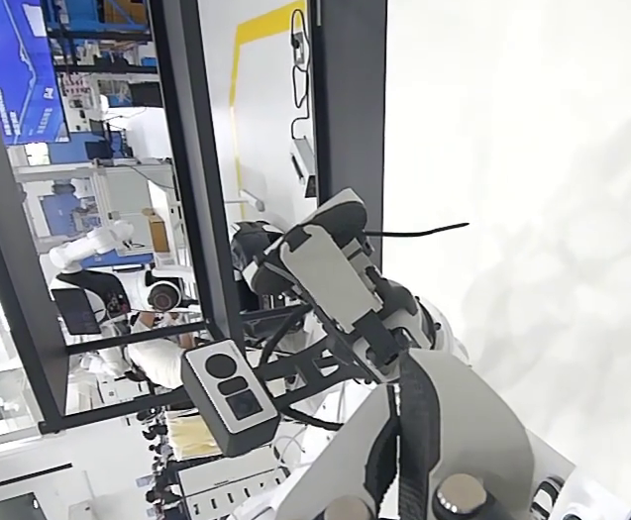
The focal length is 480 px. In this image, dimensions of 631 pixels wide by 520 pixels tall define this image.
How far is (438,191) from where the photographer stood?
1.641 ft

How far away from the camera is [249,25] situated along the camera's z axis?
115.61 inches

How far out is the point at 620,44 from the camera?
29.8 cm

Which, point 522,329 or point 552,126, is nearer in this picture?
point 552,126

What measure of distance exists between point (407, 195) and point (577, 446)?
323 mm

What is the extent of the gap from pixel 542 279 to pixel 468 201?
114mm

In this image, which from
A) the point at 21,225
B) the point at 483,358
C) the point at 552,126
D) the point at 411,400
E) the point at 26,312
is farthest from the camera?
the point at 21,225

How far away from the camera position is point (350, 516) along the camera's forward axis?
75 millimetres

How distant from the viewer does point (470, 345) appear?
1.574ft

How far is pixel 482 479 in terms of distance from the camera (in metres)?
0.081

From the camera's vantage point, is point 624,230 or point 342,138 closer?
point 624,230

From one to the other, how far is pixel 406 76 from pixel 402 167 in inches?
3.65

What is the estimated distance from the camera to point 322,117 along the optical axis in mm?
1054

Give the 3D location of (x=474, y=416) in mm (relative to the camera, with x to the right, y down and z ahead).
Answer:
(31, 33, 92)

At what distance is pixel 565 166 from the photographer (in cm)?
34.7

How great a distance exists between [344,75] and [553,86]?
66.3cm

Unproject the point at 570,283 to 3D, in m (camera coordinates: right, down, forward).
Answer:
(0.194, 0.019, 0.350)

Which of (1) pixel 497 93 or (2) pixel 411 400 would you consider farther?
(1) pixel 497 93

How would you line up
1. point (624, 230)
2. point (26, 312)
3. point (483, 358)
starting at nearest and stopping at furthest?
1. point (624, 230)
2. point (483, 358)
3. point (26, 312)

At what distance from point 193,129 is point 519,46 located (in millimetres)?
633

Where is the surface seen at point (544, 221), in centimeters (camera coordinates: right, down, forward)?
(17.8, -3.0, 37.0)

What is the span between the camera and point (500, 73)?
401mm

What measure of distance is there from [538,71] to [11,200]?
0.872 metres
